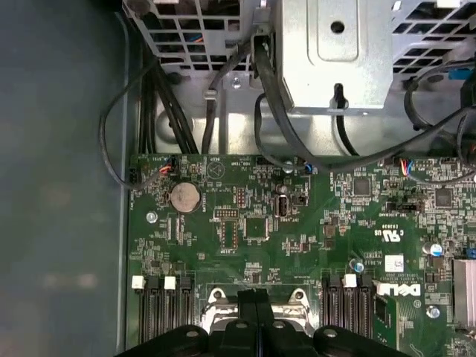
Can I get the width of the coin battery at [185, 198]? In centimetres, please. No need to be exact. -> 2 cm.
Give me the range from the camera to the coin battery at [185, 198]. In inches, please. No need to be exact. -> 8 in.
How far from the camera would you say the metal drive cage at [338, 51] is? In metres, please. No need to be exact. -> 0.13 m.
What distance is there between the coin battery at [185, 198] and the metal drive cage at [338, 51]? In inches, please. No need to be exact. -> 5 in.
